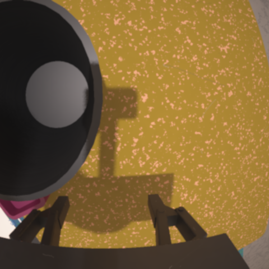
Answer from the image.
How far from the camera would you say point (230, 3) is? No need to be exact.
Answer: 14 centimeters.
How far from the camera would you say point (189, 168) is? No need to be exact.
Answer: 18 centimeters.
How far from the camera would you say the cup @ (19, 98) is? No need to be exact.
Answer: 13 centimeters.
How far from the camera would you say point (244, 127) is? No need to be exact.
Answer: 18 centimeters.
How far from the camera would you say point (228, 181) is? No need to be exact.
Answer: 19 centimeters.
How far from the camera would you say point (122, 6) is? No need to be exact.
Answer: 14 centimeters.
